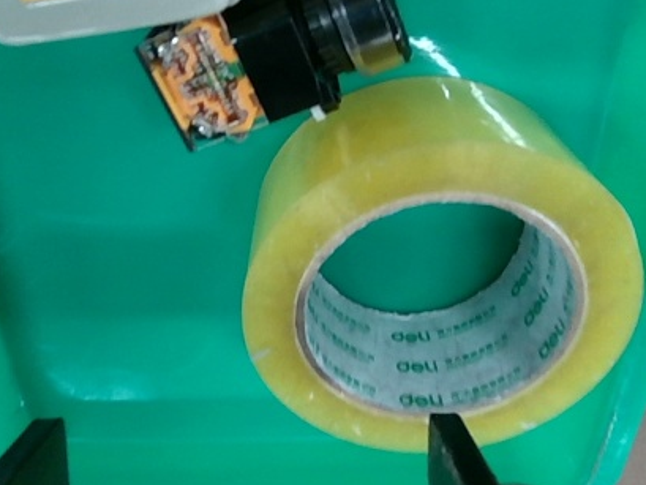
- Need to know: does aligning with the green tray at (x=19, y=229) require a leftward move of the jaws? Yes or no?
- yes
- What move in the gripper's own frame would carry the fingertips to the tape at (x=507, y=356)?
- Approximately 8.1 cm right, 0.8 cm up and 3.4 cm forward.
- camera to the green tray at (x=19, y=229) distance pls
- 21.4 cm.
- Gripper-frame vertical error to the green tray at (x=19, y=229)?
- The up/down offset of the green tray at (x=19, y=229) from the tool axis, in gripper coordinates, is 4.6 cm up.
